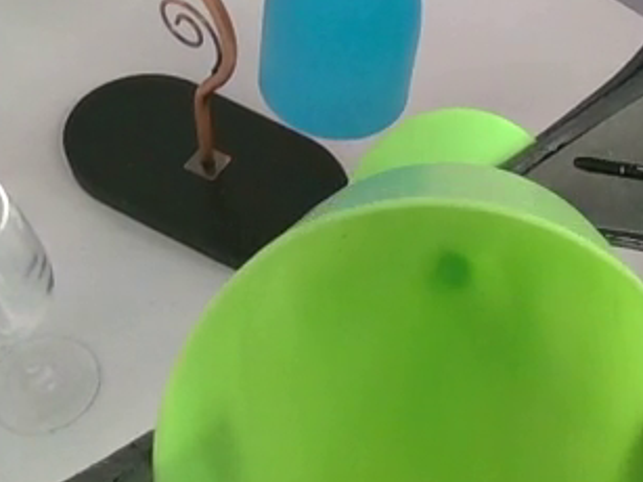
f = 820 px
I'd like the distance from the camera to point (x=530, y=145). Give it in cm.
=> Estimated at 25.3 cm.
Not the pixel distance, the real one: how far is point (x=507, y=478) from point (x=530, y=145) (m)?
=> Just about 0.159 m.
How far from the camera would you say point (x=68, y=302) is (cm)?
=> 57.4 cm.
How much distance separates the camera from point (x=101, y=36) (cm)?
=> About 71.7 cm from the camera.
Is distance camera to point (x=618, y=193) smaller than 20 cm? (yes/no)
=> No
